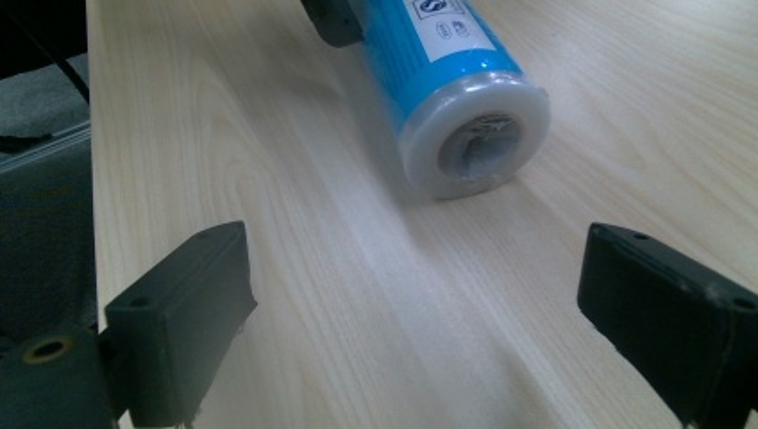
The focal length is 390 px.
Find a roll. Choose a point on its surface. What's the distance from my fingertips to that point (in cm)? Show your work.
Where the fingertips would meet: pixel (409, 236), depth ~ 11.2 cm
Roll: pixel (469, 111), depth ~ 14.2 cm
Ahead = object depth - fingertip depth = 14.2 - 11.2 = 3.0 cm
Right of the fingertips ~ 2.4 cm
Down from the fingertips ~ -4.4 cm
Distance = sqrt(ahead**2 + right**2 + down**2) = sqrt(3.0**2 + 2.4**2 + (-4.4)**2) = 5.8 cm
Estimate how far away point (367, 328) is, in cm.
14.5
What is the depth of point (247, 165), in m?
0.20
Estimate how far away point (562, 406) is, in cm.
12.4
